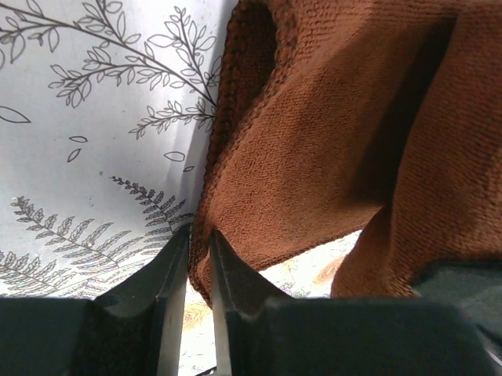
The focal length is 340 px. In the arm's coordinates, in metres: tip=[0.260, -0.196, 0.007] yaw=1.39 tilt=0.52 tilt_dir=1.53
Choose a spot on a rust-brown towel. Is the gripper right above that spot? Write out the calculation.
Rust-brown towel: at (374, 125)
Where the gripper would land: (194, 229)
Offset right in the image: about 0.079 m
Offset up in the image: about 0.038 m
Image right, in the arm's axes = (cos(yaw), sin(yaw)) = (cos(1.39), sin(1.39)) = (0.180, 0.984)
Image up, in the arm's axes = (-sin(yaw), cos(yaw)) = (-0.984, 0.180)
Move = offset right * image right + offset up * image up = 0.079 * (0.180, 0.984) + 0.038 * (-0.984, 0.180) = (-0.023, 0.085) m
Goal = tip + move = (0.260, -0.196) + (-0.023, 0.085) = (0.237, -0.111) m
Length of the move = sqrt((-0.023)^2 + 0.085^2) = 0.088 m
Lined up (within 0.02 m)? 0.088 >= 0.02, so no
